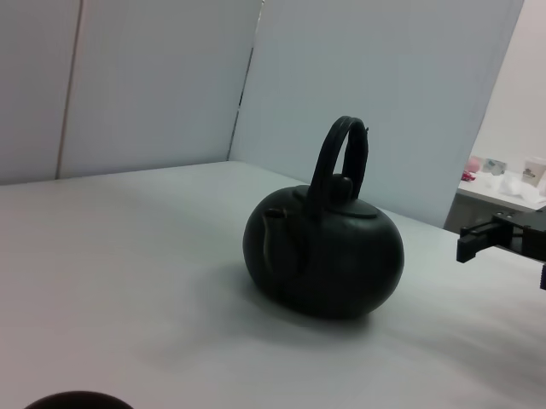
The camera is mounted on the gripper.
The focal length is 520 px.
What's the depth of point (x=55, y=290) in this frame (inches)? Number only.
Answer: 14.3
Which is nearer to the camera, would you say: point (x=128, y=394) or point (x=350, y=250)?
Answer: point (x=128, y=394)
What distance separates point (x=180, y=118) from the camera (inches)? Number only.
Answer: 31.2
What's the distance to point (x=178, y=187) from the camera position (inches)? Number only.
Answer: 27.5
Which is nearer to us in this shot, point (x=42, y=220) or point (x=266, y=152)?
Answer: point (x=42, y=220)
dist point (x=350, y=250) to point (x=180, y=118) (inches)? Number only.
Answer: 19.1
